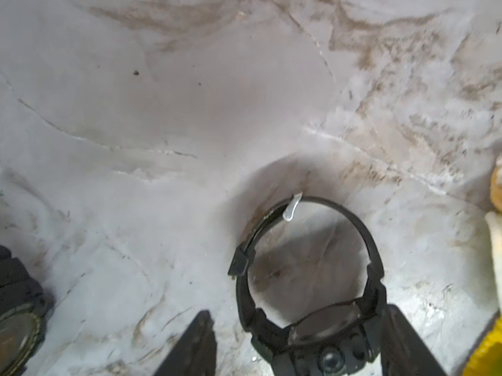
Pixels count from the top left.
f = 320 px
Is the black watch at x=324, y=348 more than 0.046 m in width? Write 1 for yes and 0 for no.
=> 1
